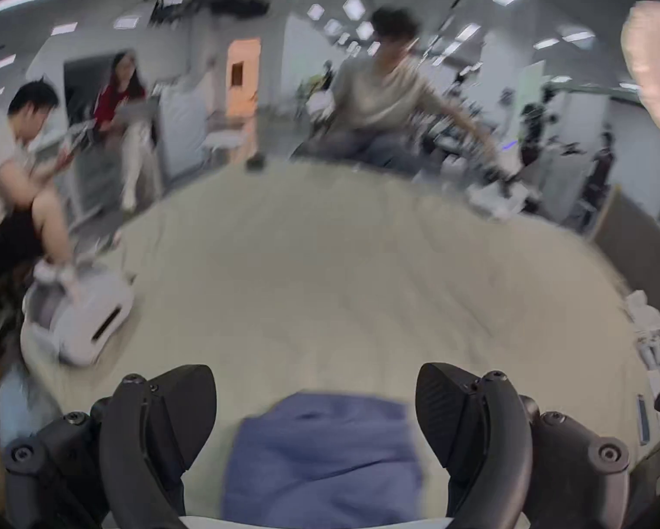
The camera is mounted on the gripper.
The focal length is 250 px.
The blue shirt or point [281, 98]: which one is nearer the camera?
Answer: That's the blue shirt.
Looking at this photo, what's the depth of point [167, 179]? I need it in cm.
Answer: It's roughly 189 cm from the lens.
